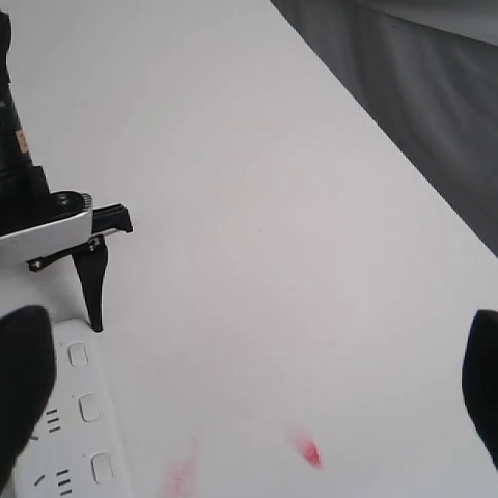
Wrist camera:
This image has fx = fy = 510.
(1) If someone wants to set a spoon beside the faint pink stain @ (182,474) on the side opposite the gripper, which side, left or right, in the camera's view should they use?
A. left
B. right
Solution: A. left
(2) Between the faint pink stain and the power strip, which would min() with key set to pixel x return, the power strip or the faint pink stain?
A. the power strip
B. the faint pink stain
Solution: A. the power strip
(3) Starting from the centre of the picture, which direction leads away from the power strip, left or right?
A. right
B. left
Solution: A. right
